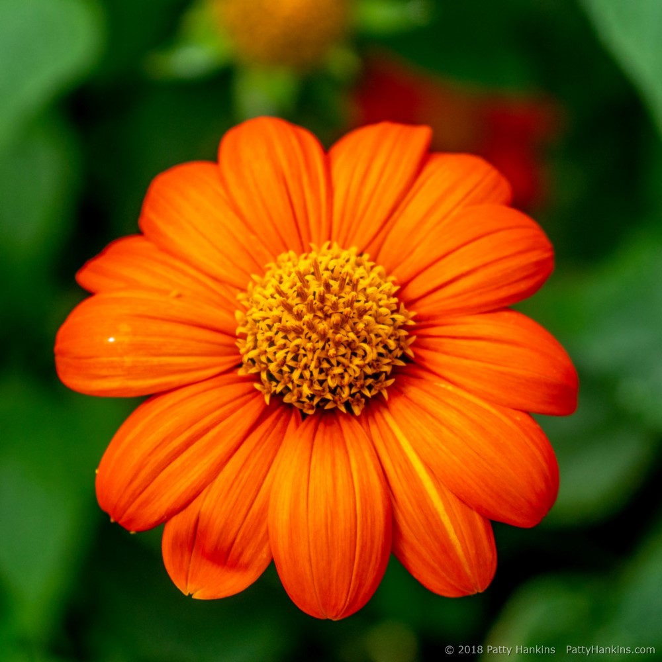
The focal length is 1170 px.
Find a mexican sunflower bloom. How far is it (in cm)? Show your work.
Pixel: (322, 364)
Endpoints: (91, 261), (556, 471)
Size in the image = sqrt((556 - 91)^2 + (471 - 261)^2) = 510 px
Real size ≈ 7.5 cm
Distance = focal length * real size / size in the image = 1170 * 7.5 / 510 = 17.2 cm
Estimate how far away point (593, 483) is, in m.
0.243
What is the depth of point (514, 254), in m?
0.175
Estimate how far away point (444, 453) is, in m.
0.165
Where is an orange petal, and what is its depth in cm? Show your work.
Pixel: (330, 516)
Endpoints: (326, 415), (332, 617)
Size in the image = sqrt((332 - 326)^2 + (617 - 415)^2) = 202 px
Real size ≈ 2.8 cm
Distance = focal length * real size / size in the image = 1170 * 2.8 / 202 = 16.2 cm
